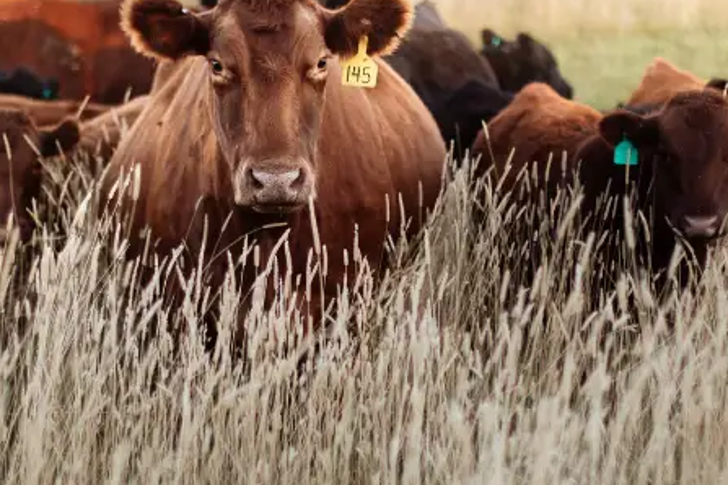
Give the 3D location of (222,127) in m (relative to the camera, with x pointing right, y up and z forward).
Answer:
(-0.54, 0.44, 10.23)

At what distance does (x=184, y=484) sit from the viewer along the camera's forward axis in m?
7.51

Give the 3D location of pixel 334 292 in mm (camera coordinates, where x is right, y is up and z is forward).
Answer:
(-123, -209, 11353)

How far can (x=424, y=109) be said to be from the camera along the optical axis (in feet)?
50.3

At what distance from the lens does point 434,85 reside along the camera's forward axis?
2242 cm

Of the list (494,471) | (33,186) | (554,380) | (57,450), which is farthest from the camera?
(33,186)

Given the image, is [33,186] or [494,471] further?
[33,186]

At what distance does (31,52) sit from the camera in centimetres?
3062

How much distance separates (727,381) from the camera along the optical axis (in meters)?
8.51

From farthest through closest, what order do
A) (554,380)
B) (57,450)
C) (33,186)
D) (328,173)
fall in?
(33,186)
(328,173)
(554,380)
(57,450)

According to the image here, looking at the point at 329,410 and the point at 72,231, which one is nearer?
the point at 329,410

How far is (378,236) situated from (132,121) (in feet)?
17.4

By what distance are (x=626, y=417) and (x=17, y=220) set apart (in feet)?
24.9

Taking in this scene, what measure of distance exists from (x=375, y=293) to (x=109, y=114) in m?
6.29

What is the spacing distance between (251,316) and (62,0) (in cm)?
2313

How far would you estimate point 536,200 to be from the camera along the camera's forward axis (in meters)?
14.8

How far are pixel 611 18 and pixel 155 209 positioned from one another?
13.7 m

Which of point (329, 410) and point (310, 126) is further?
point (310, 126)

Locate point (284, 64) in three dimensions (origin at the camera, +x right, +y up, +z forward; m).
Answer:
(-0.29, 0.66, 9.97)

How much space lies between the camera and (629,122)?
13.1 m

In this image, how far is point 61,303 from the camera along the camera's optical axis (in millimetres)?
8959

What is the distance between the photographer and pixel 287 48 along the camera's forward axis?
10.1 meters

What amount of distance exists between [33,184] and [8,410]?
5748mm
